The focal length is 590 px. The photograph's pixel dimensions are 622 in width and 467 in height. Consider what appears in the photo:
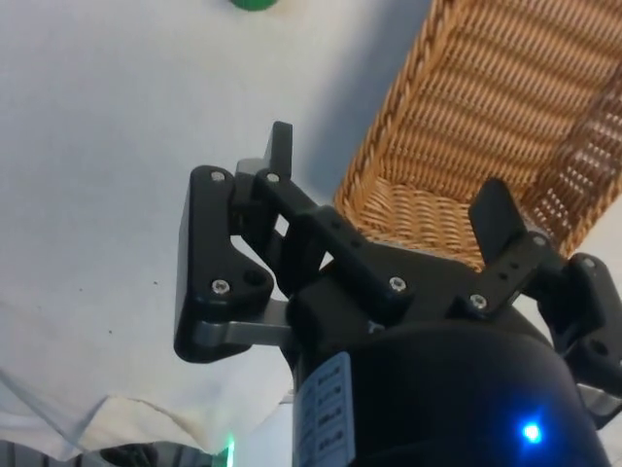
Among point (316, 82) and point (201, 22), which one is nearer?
point (201, 22)

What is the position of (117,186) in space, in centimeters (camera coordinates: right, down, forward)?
(-16.2, -4.8, 49.1)

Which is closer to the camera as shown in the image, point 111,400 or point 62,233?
point 62,233

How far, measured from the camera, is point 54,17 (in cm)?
40.4

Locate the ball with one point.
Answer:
(256,3)

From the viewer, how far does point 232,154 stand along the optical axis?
47.3 centimetres

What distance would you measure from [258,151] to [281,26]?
100mm

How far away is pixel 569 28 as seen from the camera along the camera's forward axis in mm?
402

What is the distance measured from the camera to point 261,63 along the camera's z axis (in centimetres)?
42.6

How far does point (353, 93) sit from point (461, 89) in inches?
3.07

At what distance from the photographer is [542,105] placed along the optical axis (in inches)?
17.26

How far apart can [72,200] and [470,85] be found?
0.33 meters

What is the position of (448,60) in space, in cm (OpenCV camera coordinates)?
(9.5, -12.8, 41.5)

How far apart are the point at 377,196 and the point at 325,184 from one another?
5.0cm

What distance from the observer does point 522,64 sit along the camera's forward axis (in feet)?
1.37

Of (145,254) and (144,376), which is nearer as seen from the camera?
(145,254)

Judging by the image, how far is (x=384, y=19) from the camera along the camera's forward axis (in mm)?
408

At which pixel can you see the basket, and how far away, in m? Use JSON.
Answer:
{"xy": [504, 96], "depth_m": 0.432}

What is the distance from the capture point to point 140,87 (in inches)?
17.15
